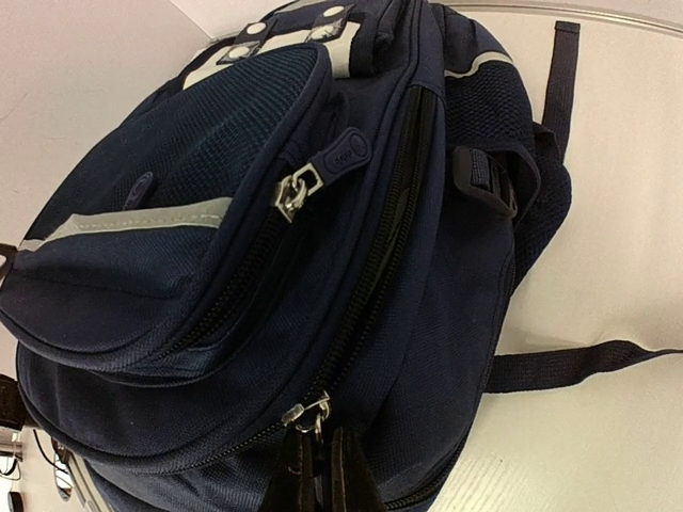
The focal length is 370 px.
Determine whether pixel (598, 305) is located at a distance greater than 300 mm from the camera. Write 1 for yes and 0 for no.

0

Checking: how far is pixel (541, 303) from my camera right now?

~213 mm.

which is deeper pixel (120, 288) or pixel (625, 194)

Pixel (625, 194).

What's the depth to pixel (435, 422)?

~107 mm.

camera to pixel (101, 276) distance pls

~102 mm.

